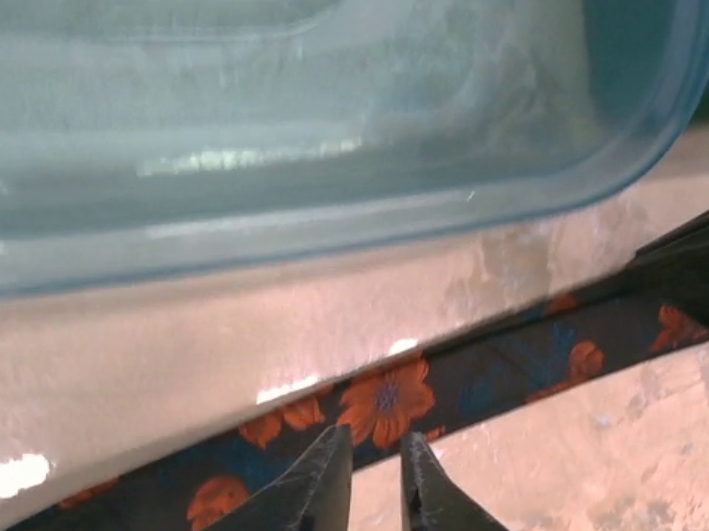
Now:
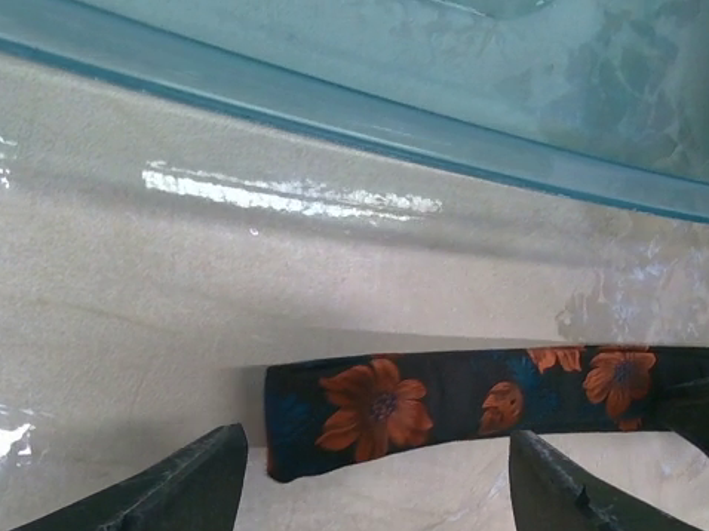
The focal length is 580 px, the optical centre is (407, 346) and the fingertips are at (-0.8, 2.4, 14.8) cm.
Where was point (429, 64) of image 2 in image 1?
[225, 102]
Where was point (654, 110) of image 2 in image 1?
[502, 66]
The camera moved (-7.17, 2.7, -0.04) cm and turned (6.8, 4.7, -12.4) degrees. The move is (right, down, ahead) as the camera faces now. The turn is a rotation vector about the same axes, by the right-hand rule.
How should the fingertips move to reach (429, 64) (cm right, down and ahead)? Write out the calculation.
Same point in image 1: (225, 102)
Lens distortion: small
With the camera's turn undone = (225, 102) rotated by (-6.8, -4.7, 12.4) degrees = (230, 137)
Parallax in x = 230 − 429 = -199 px
Pixels from centre = 230 − 407 = -177 px
Depth = (focal length × move right − pixels from centre × move ahead) ÷ parallax = (580 × (-7.17) − (-177) × (-0.04)) ÷ (-199) = (-4158.6 − 7.08) ÷ (-199) = -4165.68 ÷ (-199) = 20.9 cm
Right of the camera = (x − centre x) × depth ÷ focal length = (429 − 407) × 20.9 ÷ 580 = 0.8 cm
Down from the camera = (y − centre y) × depth ÷ focal length = (64 − 346) × 20.9 ÷ 580 = -10.2 cm
From the fingertips = (right, down, depth) − fingertips = (0.8, -10.2, 20.9) − (-0.8, 2.4, 14.8) = (1.6, -12.6, 6.1) cm
Between the fingers? no
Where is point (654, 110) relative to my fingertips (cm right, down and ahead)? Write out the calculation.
Same point in image 1: (502, 66)
Lens distortion: small
With the camera's turn undone = (502, 66) rotated by (-6.8, -4.7, 12.4) degrees = (498, 169)
Parallax in x = 498 − 654 = -156 px
Pixels from centre = 498 − 407 = 91 px
Depth = (focal length × move right − pixels from centre × move ahead) ÷ parallax = (580 × (-7.17) − 91 × (-0.04)) ÷ (-156) = (-4158.6 − (-3.64)) ÷ (-156) = -4154.96 ÷ (-156) = 26.6 cm
Right of the camera ≈ 11.5 cm
Down from the camera ≈ -11.0 cm
From the fingertips = (right, down, depth) − fingertips = (11.5, -11.0, 26.6) − (-0.8, 2.4, 14.8) = (12.3, -13.4, 11.8) cm
Between the fingers? no
